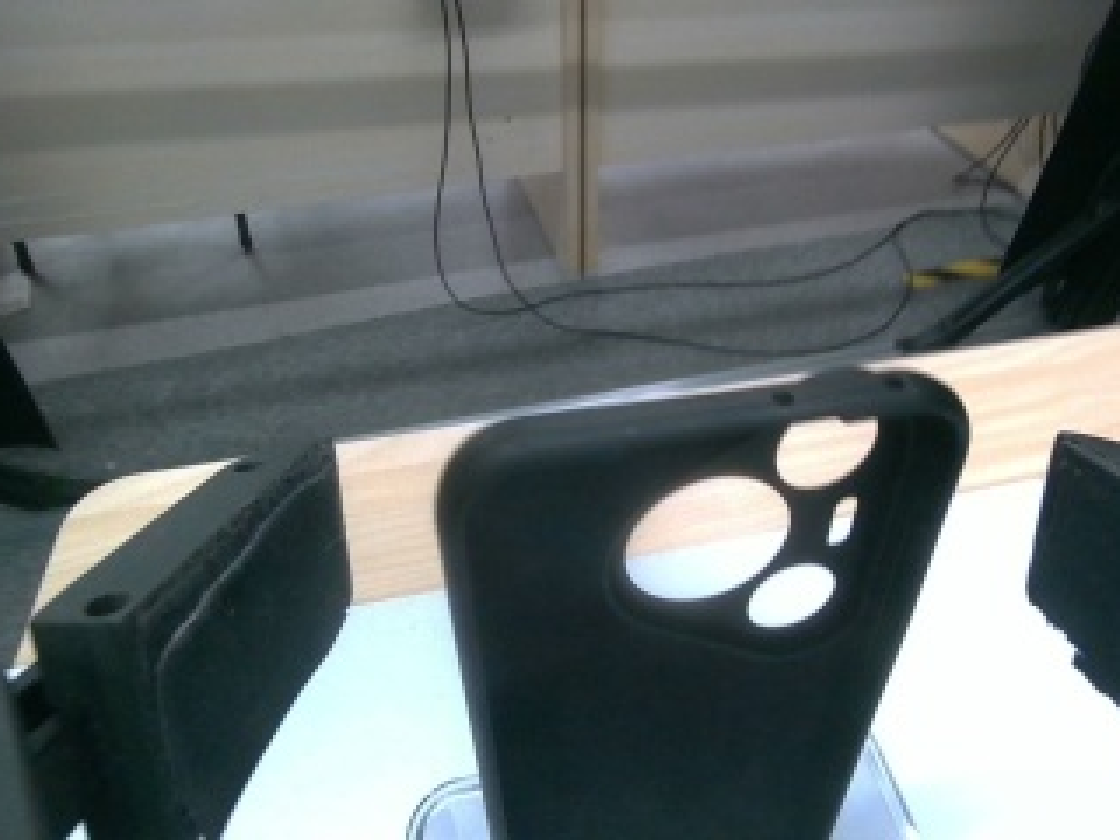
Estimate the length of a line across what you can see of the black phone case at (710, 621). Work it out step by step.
True size: about 7.8 cm
Endpoints: (462, 659), (919, 590)
Size in pixels = sqrt((919 - 462)^2 + (659 - 590)^2) = 462 px
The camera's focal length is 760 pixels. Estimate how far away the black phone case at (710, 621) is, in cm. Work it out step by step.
Depth = focal length * true size / size in pixels = 760 * 7.8 / 462 = 12.8 cm
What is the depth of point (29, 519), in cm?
115.1
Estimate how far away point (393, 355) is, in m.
1.456
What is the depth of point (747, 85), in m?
1.398
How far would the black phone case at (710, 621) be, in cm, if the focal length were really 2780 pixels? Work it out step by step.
Depth = focal length * true size / size in pixels = 2780 * 7.8 / 462 = 46.9 cm
